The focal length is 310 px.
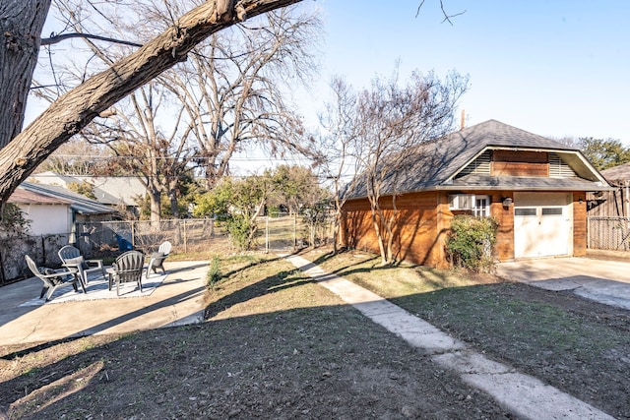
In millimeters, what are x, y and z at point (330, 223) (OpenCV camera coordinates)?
(752, 679, 15477)

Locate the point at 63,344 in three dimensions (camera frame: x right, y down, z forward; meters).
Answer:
(-3.65, 1.96, 4.56)

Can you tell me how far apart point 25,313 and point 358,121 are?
31.3ft

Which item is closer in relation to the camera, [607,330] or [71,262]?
[607,330]

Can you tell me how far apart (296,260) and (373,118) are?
587 centimetres

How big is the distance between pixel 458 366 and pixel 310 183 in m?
11.3

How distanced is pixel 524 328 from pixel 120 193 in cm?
3485

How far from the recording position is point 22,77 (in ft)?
7.73

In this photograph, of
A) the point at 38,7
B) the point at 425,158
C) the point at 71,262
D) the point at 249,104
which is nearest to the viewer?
the point at 38,7

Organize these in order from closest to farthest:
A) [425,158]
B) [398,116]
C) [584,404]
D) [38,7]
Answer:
[38,7] → [584,404] → [398,116] → [425,158]

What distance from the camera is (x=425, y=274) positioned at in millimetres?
8703

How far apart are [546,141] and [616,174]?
5926mm

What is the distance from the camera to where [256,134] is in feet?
65.7

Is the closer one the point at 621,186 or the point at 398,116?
the point at 398,116

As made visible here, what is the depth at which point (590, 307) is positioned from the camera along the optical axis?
582 centimetres

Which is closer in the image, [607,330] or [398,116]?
[607,330]

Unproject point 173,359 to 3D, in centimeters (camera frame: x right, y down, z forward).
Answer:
(-175, 185, 388)

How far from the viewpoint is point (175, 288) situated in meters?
7.85

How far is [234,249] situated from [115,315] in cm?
799

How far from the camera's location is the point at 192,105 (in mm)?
19797

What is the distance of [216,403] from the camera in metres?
2.90

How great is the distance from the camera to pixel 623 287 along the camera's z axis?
23.1 feet

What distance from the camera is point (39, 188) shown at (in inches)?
609
